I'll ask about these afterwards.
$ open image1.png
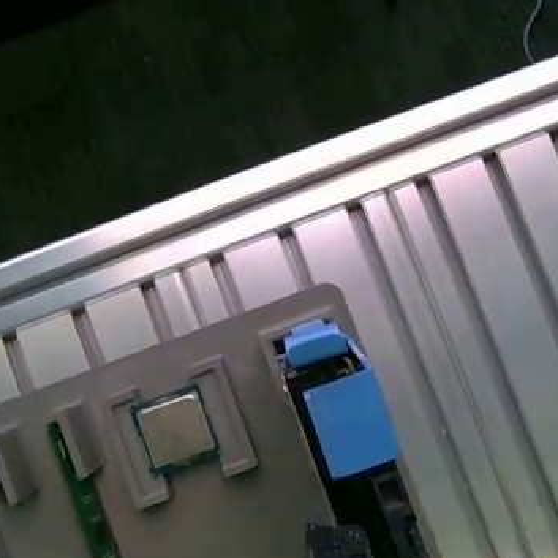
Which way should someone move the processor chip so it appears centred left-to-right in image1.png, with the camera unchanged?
right
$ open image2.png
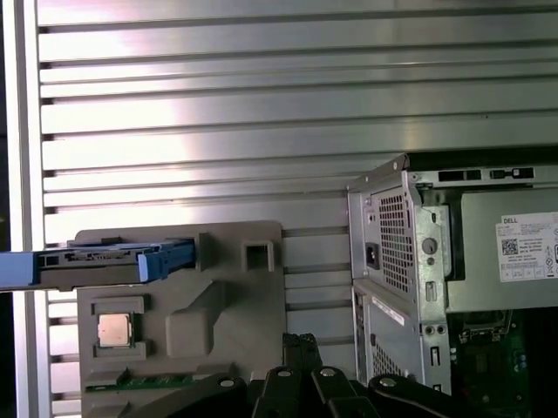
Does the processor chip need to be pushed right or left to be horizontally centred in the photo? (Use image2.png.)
right
